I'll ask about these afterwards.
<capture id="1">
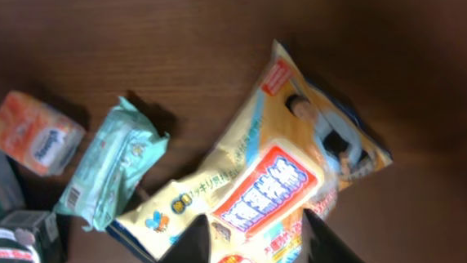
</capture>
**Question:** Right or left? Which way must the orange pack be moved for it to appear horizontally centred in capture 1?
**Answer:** right

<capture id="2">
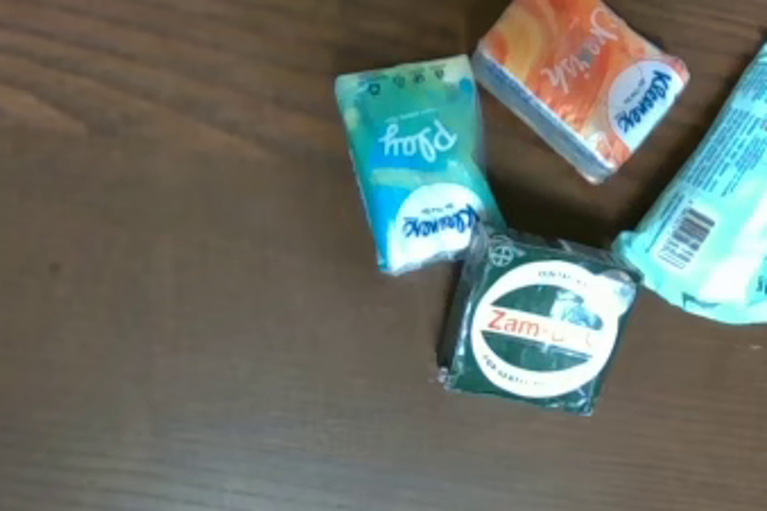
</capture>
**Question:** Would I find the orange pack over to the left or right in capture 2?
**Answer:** right

